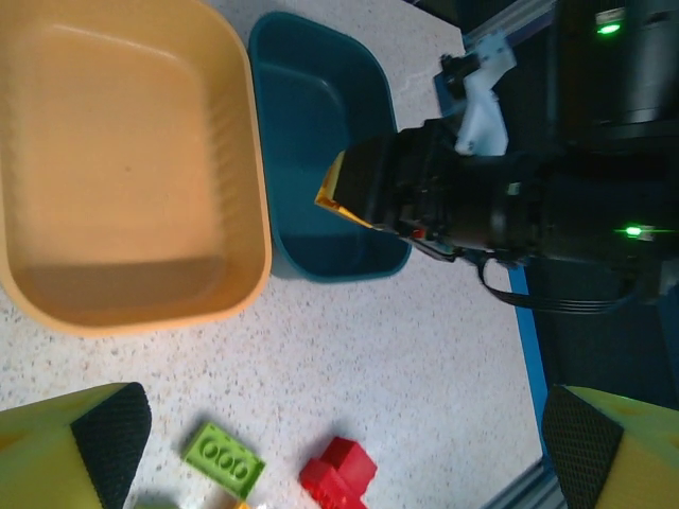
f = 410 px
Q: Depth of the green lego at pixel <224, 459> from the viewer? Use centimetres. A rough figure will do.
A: Maybe 32cm.
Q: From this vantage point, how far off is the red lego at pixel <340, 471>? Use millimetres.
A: Looks like 357mm.
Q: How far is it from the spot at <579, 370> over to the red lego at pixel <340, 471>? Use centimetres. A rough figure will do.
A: I get 47cm.
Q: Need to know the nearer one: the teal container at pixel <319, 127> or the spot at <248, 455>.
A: That would be the spot at <248, 455>.
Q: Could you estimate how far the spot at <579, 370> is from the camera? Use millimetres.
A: Around 643mm.
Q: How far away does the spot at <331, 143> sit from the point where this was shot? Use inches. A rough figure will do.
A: Roughly 18in.
